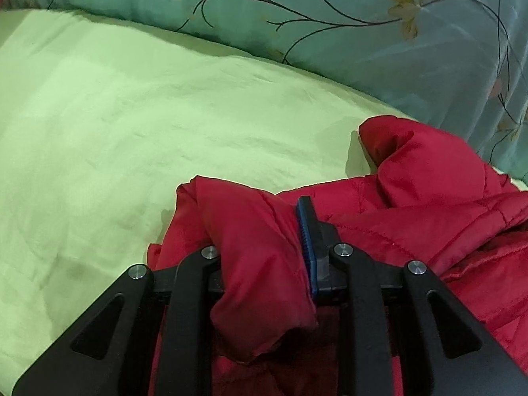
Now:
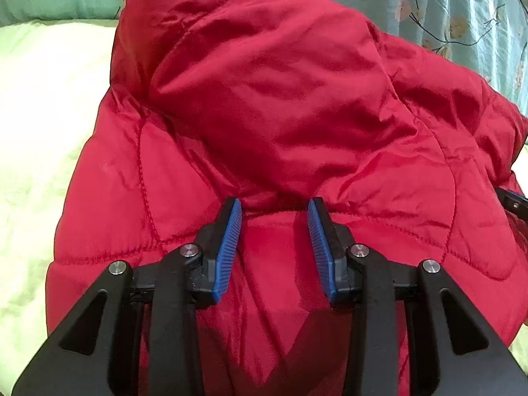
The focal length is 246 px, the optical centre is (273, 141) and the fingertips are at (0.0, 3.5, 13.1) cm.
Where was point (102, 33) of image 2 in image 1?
[162, 49]
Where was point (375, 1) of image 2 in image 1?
[474, 78]
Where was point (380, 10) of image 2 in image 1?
[475, 87]
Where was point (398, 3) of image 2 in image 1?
[492, 82]
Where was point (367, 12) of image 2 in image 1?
[463, 87]
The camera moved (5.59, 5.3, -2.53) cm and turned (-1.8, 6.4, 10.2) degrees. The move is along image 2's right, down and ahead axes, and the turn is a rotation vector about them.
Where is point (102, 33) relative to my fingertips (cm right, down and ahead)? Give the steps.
In image 1: (162, 49)
Lens distortion: too large to triangulate
Estimated depth ≈ 20.2 cm
Right of the camera ≈ -18.8 cm
Down from the camera ≈ -11.9 cm
From the fingertips = (right, down, depth) - fingertips = (-18.8, -11.9, 20.2) - (0.0, 3.5, 13.1) = (-18.8, -15.4, 7.1) cm
Between the fingers? no
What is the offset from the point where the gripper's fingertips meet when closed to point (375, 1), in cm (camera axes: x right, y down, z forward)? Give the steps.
In image 1: (474, 78)
Lens distortion: too large to triangulate
Estimated depth ≈ 22.7 cm
Right of the camera ≈ 11.5 cm
Down from the camera ≈ -15.7 cm
From the fingertips = (right, down, depth) - fingertips = (11.5, -15.7, 22.7) - (0.0, 3.5, 13.1) = (11.5, -19.2, 9.6) cm
Between the fingers? no
